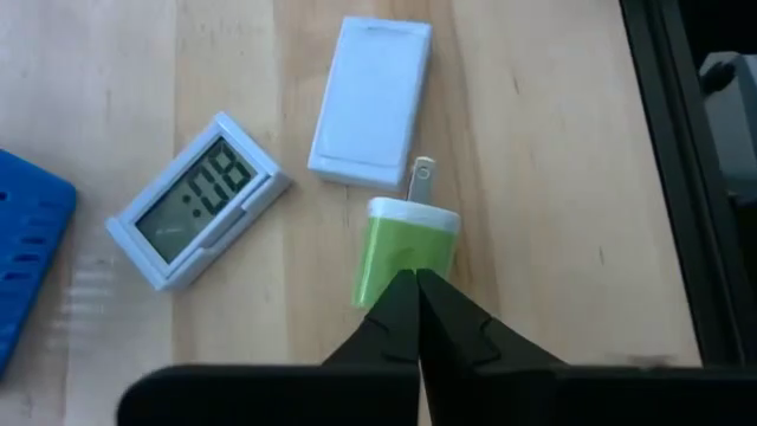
Input: Right or left: which direction should I push the small clock at pixel (198,198) to widen its gap from the photo's centre line?
Output: Left
Input: To slide the small clock at pixel (198,198) toward the centre of the photo, which side of it should I push, right or left?
Output: Left
